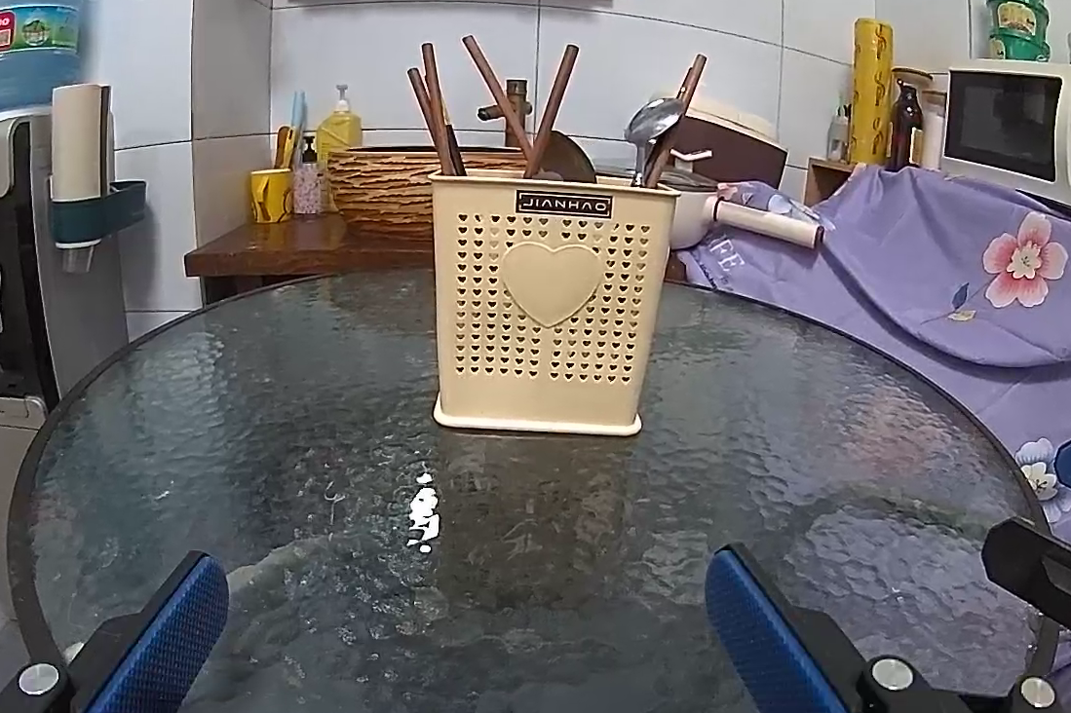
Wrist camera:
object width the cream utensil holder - 130 mm
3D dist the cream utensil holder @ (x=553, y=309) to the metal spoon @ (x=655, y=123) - 149 mm
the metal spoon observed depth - 356 mm
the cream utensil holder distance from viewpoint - 343 mm
